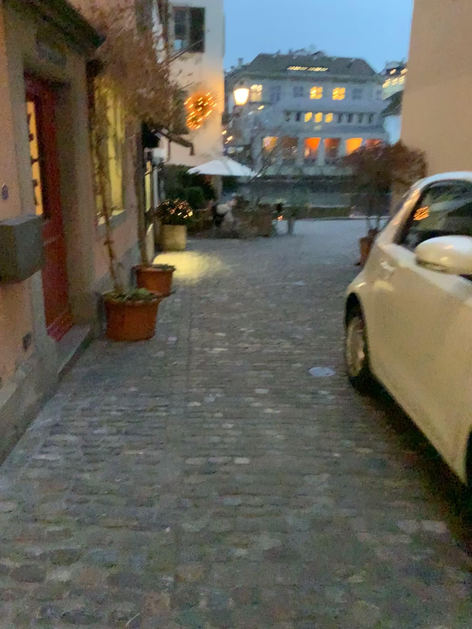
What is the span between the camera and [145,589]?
1.73 meters

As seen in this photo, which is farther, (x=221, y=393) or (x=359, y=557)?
(x=221, y=393)

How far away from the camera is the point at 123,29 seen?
12.7 ft

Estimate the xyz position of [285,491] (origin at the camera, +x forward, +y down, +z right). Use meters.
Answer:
(2.30, 0.82, 0.22)

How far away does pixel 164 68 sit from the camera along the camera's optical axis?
4426 mm

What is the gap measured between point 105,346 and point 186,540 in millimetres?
2510

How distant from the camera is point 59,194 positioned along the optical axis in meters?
4.03

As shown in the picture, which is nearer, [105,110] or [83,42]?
[83,42]

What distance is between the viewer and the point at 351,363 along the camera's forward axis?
358 cm

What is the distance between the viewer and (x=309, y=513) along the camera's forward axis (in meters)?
2.15

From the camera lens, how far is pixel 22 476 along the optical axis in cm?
232

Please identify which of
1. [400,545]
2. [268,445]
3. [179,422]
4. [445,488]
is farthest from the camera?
[179,422]

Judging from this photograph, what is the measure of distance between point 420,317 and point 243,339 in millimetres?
2252

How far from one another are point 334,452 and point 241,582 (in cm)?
106

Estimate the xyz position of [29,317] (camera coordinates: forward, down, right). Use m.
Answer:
(2.88, 0.05, -1.14)

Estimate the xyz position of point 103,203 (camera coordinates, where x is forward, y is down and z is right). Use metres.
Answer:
(4.61, -0.92, -1.17)

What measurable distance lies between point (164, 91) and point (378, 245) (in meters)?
2.66

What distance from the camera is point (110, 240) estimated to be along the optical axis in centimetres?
485

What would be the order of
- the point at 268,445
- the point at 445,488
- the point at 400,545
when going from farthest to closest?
the point at 268,445
the point at 445,488
the point at 400,545

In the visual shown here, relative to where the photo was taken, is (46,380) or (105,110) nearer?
(46,380)

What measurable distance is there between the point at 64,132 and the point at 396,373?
3.02m

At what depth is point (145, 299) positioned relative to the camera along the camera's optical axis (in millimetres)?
4840

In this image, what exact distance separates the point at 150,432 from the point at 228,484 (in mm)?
645
